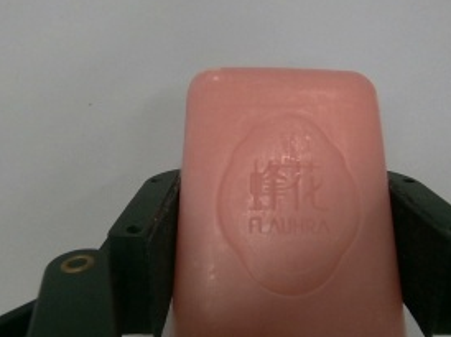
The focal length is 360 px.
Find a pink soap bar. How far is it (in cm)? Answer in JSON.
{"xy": [287, 303], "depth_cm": 7.3}
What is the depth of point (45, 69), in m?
0.134
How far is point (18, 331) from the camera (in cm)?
6.2
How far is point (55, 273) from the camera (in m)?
0.062
